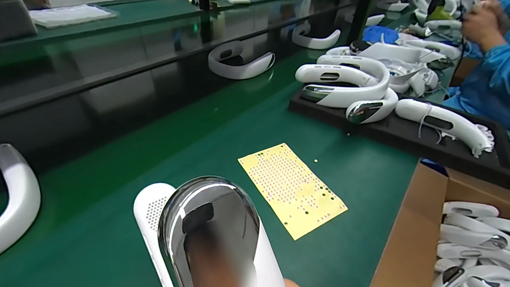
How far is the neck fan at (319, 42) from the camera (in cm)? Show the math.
Opposite edges: (293, 31), (336, 42)
Real span ≈ 20.2 cm
Apparent span = √((336 - 293)² + (42 - 31)²) = 44 px
Focal length ≈ 230 px
Depth = focal length · real span / apparent span = 230 · 20.2 / 44 = 105.6 cm
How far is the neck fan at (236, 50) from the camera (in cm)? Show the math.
Opposite edges: (210, 52), (266, 71)
Real span ≈ 20.4 cm
Apparent span = √((266 - 210)² + (71 - 52)²) = 59 px
Depth = focal length · real span / apparent span = 230 · 20.4 / 59 = 79.5 cm
